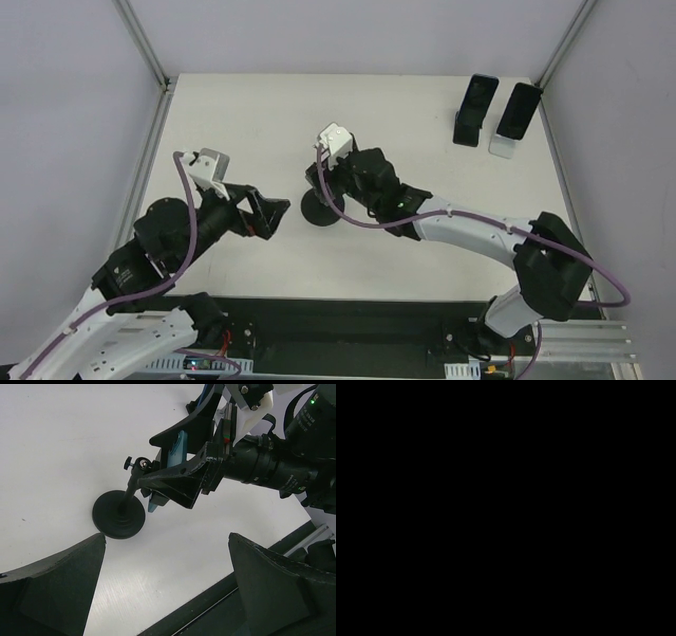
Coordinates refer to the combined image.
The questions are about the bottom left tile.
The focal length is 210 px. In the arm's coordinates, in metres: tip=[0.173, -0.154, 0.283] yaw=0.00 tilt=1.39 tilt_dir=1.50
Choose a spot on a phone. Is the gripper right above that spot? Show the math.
Phone: at (178, 443)
Going straight down, the gripper lands at: (112, 589)
Error right in the image ≈ 0.035 m
Error up in the image ≈ 0.161 m
Image right, in the arm's axes = (cos(yaw), sin(yaw)) = (cos(0.00), sin(0.00)) = (1.000, 0.000)
Image up, in the arm's axes = (-sin(yaw), cos(yaw)) = (0.000, 1.000)
Move = error right · image right + error up · image up = 0.035 · (1.000, 0.000) + 0.161 · (0.000, 1.000) = (0.035, 0.161) m
Goal = tip + move = (0.173, -0.154) + (0.035, 0.161) = (0.208, 0.007) m
Distance to move = √(0.035² + 0.161²) = 0.165 m
Lined up (within 0.02 m)? 0.165 ≥ 0.02, so no
